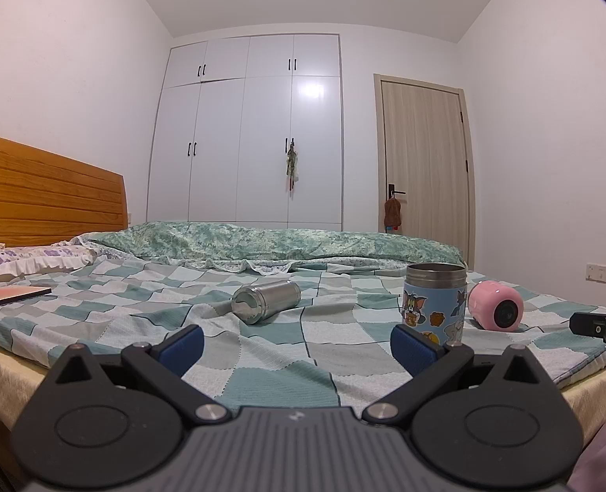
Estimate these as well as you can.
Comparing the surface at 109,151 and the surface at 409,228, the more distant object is the surface at 409,228.
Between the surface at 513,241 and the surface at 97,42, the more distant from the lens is the surface at 513,241.
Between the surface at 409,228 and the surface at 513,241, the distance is eighty-nine centimetres.
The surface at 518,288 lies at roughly sixty-five centimetres from the camera.
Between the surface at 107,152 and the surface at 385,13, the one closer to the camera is the surface at 107,152.
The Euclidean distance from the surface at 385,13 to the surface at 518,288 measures two hundred seventy-eight centimetres.
